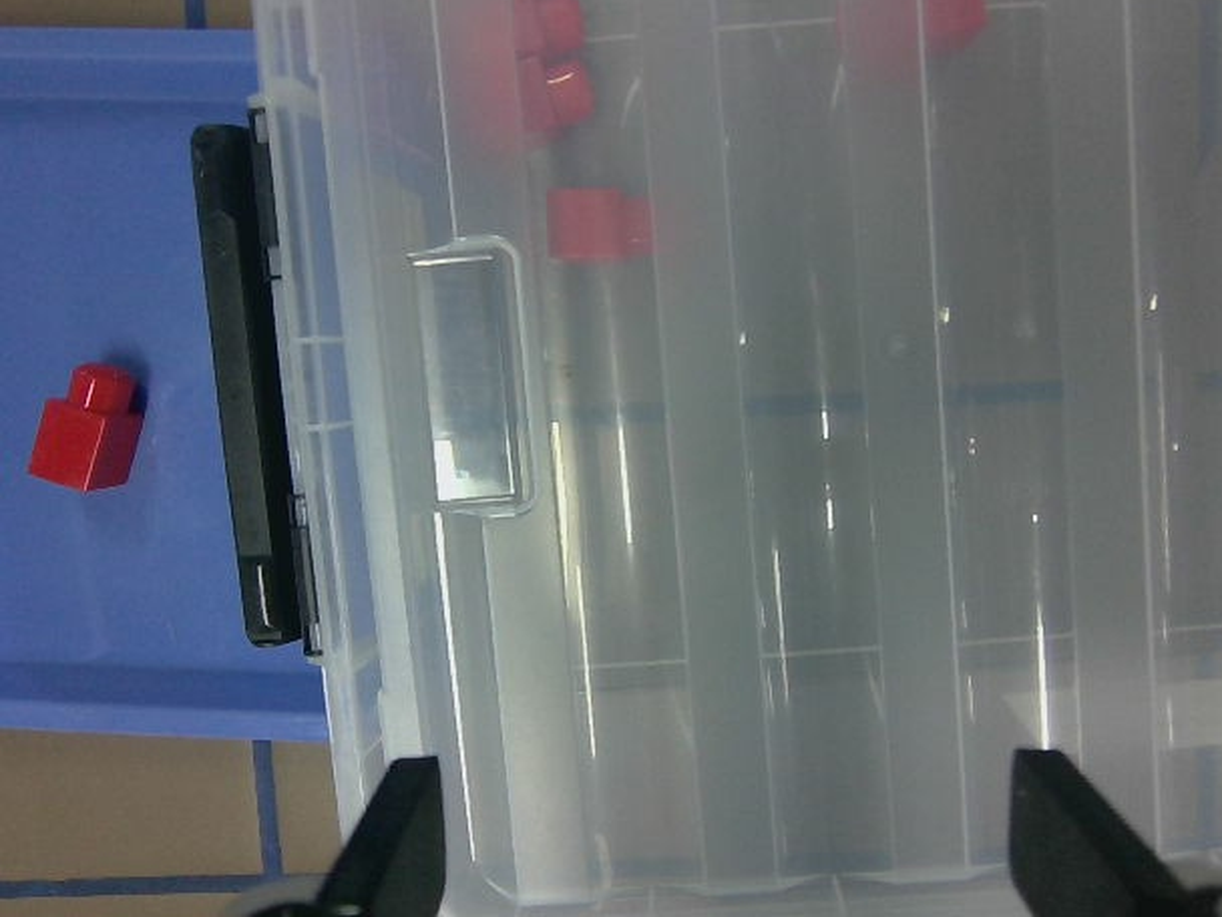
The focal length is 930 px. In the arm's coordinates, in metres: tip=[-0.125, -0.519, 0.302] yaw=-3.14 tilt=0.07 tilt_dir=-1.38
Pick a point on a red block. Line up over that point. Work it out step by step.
Red block: pixel (87, 439)
Spot straight below the gripper: (686, 523)
Gap right in the image ≈ -0.285 m
Gap up in the image ≈ 0.049 m
Image right, in the arm's axes = (cos(yaw), sin(yaw)) = (cos(-3.14), sin(-3.14)) = (-1.000, -0.002)
Image up, in the arm's axes = (-sin(yaw), cos(yaw)) = (0.002, -1.000)
Move = gap right × image right + gap up × image up = -0.285 × (-1.000, -0.002) + 0.049 × (0.002, -1.000) = (0.285, -0.048) m
Goal = tip + move = (-0.125, -0.519) + (0.285, -0.048) = (0.160, -0.567) m
Distance to move = √(0.285² + (-0.048)²) = 0.289 m
Lined up before the move (within 0.02 m)? 0.289 ≥ 0.02, so no
